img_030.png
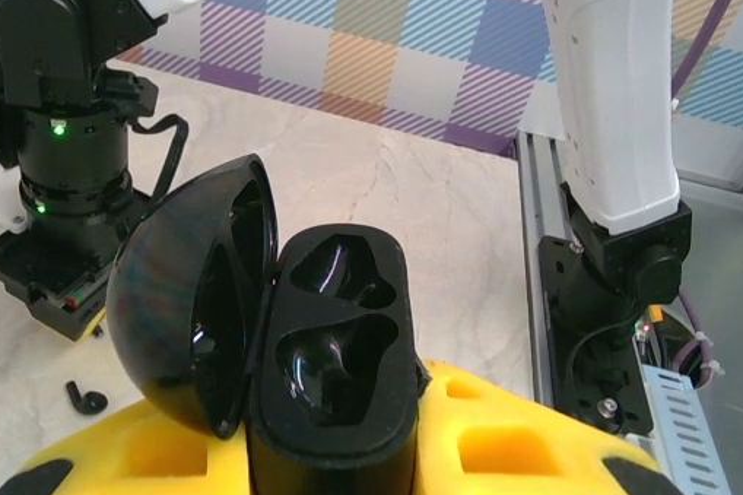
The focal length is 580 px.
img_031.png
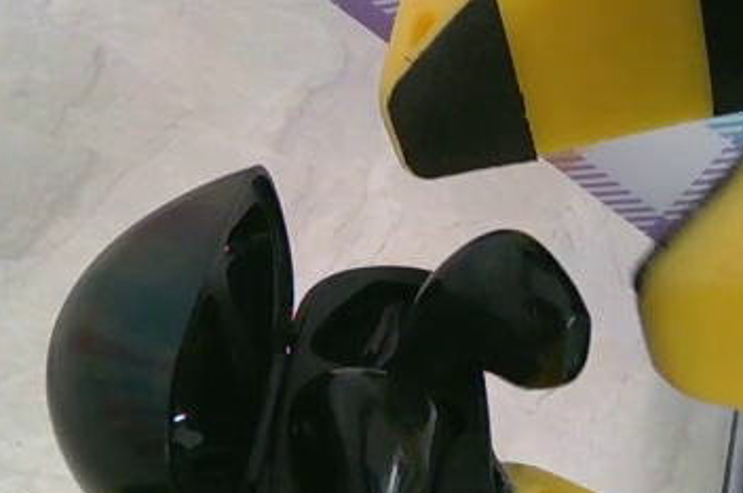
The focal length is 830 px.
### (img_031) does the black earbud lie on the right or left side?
Right.

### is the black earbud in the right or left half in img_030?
Left.

